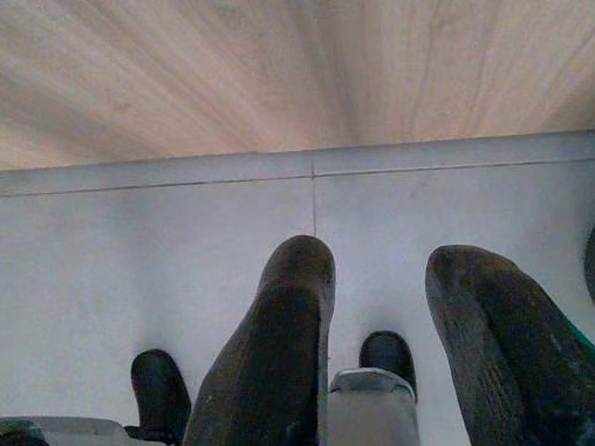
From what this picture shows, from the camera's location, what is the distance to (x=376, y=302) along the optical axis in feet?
2.063

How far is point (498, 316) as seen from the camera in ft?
0.220

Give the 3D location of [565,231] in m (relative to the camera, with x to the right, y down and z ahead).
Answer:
(0.342, 0.010, 0.583)

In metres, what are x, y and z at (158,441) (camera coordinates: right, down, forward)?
(-0.156, 0.247, 0.534)

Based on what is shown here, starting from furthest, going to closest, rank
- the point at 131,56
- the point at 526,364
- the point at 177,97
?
the point at 177,97, the point at 131,56, the point at 526,364

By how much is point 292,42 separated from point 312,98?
4.37 inches

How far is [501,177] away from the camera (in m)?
0.604

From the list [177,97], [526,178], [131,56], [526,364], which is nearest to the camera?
[526,364]

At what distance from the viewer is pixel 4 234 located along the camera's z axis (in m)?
0.756

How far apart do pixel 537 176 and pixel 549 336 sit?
0.603 m

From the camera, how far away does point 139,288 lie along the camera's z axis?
696 mm

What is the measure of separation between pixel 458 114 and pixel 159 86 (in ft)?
0.976

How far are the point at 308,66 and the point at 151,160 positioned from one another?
403 millimetres

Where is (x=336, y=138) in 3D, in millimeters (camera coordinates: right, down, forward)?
(48, -102, 576)

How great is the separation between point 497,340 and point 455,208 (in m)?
0.581

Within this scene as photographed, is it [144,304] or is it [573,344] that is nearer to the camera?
[573,344]

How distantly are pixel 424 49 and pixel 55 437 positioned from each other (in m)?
0.423

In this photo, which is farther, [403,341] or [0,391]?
[0,391]

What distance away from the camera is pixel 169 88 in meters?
0.422

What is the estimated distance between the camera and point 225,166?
2.250ft

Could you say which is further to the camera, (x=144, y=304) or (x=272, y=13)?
(x=144, y=304)

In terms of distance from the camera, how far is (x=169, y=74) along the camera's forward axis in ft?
1.290

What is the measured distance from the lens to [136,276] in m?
0.699
